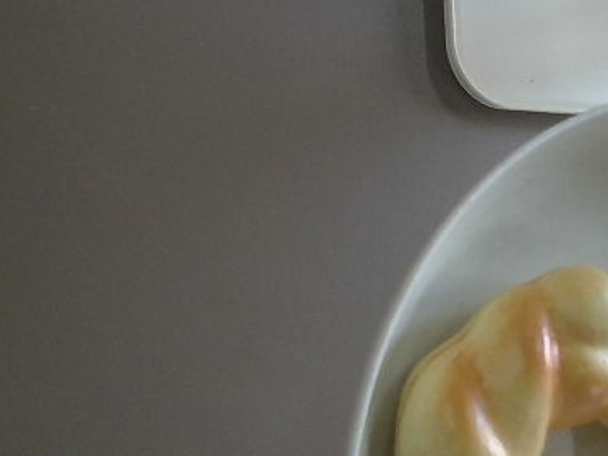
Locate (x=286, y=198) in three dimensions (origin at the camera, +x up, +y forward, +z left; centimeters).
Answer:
(1.4, 36.2, 0.8)

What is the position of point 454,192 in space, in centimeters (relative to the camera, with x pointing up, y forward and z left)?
(1.9, 39.8, -8.0)

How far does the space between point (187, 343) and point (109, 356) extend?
33 millimetres

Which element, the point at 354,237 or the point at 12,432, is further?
the point at 354,237

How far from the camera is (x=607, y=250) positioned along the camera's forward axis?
0.208 m

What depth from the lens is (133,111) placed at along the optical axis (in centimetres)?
33.9

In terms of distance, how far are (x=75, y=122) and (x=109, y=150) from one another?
1.8cm

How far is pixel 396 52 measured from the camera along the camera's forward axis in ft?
1.288

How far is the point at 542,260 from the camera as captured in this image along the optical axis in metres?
0.201

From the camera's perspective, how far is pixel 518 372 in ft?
0.532

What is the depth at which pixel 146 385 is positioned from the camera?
33.0 cm

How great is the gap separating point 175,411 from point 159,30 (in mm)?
169

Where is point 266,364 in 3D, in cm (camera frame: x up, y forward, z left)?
(-6.2, 35.0, 1.7)

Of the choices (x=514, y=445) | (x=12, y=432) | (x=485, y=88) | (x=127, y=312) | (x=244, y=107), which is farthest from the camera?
(x=485, y=88)

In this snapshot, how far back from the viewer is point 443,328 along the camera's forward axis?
18.9 centimetres

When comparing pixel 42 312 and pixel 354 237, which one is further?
pixel 354 237

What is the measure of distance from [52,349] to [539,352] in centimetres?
21.7

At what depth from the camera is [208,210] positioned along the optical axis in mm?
347

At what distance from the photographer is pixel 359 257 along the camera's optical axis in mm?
373

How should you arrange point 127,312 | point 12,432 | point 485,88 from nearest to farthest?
point 12,432, point 127,312, point 485,88

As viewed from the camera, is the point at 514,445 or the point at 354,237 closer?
the point at 514,445

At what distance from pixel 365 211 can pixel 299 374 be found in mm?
85

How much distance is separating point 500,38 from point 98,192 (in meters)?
0.237
